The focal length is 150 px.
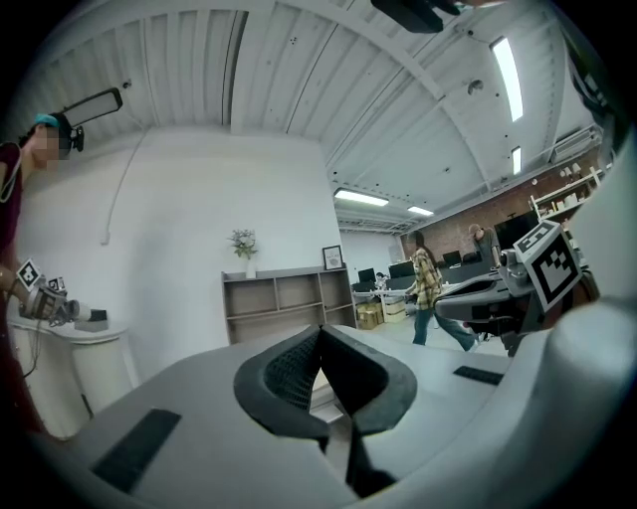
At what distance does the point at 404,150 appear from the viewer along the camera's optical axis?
2044mm

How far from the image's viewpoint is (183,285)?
2.580 feet

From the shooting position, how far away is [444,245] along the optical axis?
4.653 metres

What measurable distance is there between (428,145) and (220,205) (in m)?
3.125

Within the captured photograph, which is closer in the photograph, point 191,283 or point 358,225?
point 191,283

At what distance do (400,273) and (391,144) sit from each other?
98.95 inches

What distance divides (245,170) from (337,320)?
155.5cm

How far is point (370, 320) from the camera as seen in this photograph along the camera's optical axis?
3.123 meters

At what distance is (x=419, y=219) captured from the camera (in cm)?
527.3

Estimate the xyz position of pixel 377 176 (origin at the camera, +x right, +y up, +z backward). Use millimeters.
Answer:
(1202, 1571, -2744)

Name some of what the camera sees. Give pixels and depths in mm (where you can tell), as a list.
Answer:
- potted plant (243,242): 850 mm
- plaid shirt (426,287)

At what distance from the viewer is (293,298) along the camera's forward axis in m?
1.087

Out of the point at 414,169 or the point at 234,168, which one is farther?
the point at 414,169

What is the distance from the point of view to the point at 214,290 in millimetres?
873

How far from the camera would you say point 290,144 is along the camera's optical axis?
4.932 ft

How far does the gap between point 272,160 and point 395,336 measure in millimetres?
3292

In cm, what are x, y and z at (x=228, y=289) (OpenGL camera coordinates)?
(-60.4, -24.5, -90.7)

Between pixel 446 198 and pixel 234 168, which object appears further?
pixel 446 198
